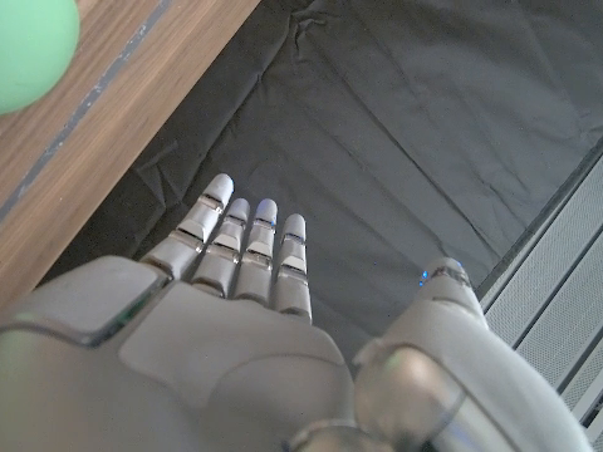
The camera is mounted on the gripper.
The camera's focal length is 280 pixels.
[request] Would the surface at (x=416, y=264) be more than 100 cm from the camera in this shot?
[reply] no
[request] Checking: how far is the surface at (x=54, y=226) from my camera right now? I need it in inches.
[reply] 14 in
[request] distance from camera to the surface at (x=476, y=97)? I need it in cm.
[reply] 71 cm
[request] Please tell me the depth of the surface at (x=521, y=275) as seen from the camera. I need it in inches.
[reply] 48 in
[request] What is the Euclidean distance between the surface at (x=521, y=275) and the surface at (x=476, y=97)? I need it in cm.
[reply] 85 cm
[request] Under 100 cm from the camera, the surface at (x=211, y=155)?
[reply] yes
